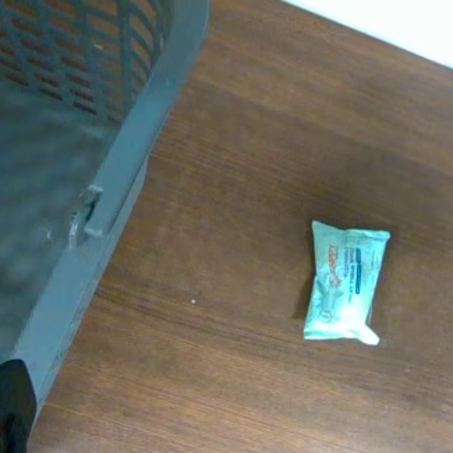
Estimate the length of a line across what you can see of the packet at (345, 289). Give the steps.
True span ≈ 11.8 cm
Endpoints: (341, 338), (351, 229)
Span in pixels = √((351 − 341)² + (338 − 229)²) = 109 px
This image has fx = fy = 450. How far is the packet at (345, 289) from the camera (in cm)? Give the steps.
Depth = focal length × true span / span in pixels = 450 × 11.8 / 109 = 48.7 cm
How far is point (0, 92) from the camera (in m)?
0.476
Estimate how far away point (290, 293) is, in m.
0.495
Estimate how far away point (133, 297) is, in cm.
46.5
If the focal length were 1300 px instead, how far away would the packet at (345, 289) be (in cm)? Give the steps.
Depth = focal length × true span / span in pixels = 1300 × 11.8 / 109 = 140.7 cm
